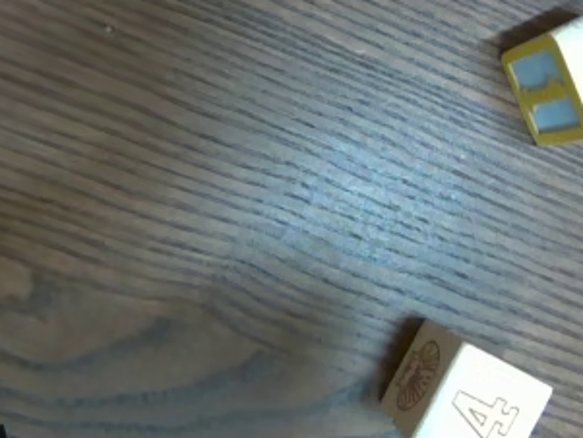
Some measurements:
**Question:** For this image, determine the depth of pixel (101, 140). No need to be exact. Reply in plain English.
**Answer:** Approximately 175 millimetres.

**Question:** What's the depth of pixel (382, 210) in this frame? No need to be exact. Reply in plain English.
**Answer:** About 187 millimetres from the camera.

**Question:** camera to pixel (521, 105) distance pls
No need to be exact. Reply in plain English.
**Answer:** It's about 190 millimetres away.

**Question:** What depth would a depth sensor at the camera report for pixel (221, 10)? No need to be exact. Reply in plain English.
**Answer:** Approximately 178 millimetres.

**Question:** I want to know how far pixel (272, 93) is from the camera. No need to be exact. Reply in plain English.
**Answer:** It's about 181 millimetres away.

**Question:** More than 340 millimetres between the camera and pixel (330, 10)?
**Answer:** no

**Question:** What distance separates pixel (330, 10) from pixel (101, 140)? No need to be exact. Reply in plain English.
**Answer:** My estimate is 75 millimetres.

**Question:** Work out how far pixel (229, 103) is from the camera's viewpoint. No need to be exact. Reply in plain English.
**Answer:** The depth is 179 millimetres.

